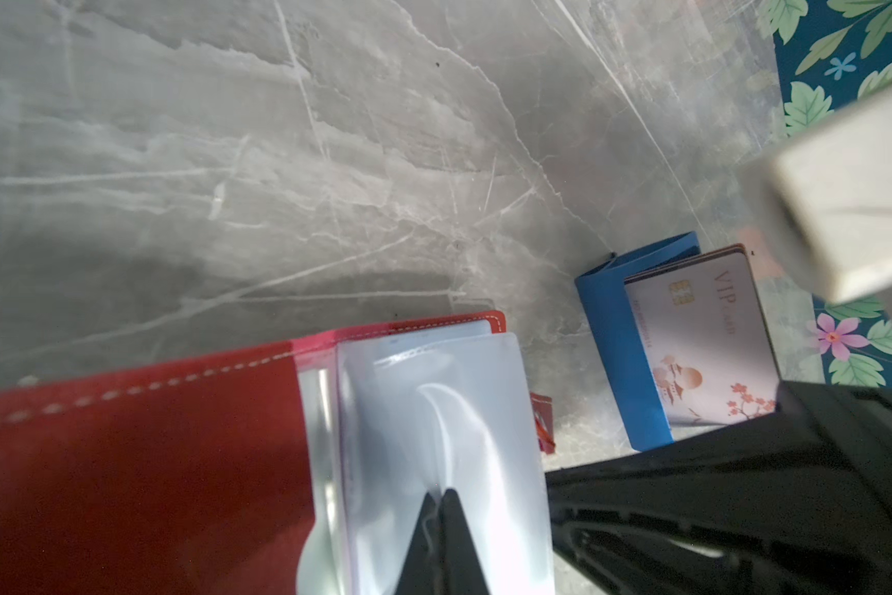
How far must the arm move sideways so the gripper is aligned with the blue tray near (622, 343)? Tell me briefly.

0.094 m right or so.

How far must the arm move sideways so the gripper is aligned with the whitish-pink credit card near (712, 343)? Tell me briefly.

0.133 m right or so.

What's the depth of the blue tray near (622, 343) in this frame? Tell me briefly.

0.190 m from the camera.

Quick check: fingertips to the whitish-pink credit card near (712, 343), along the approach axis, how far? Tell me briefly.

Roughly 0.087 m ahead of the tips.

